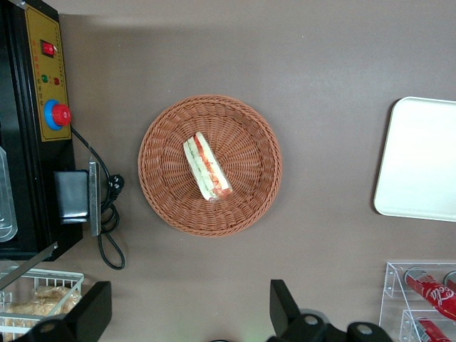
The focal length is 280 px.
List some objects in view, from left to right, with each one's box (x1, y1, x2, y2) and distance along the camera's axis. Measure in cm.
- white plastic basket: [0, 266, 84, 340], 53.2 cm
- black toaster oven: [0, 0, 83, 259], 47.1 cm
- round brown wicker basket: [138, 95, 282, 237], 59.4 cm
- wrapped sandwich: [183, 132, 233, 202], 50.0 cm
- white rectangular tray: [374, 97, 456, 222], 62.0 cm
- clear acrylic box: [379, 262, 456, 342], 67.5 cm
- red soda can: [405, 267, 456, 321], 56.3 cm

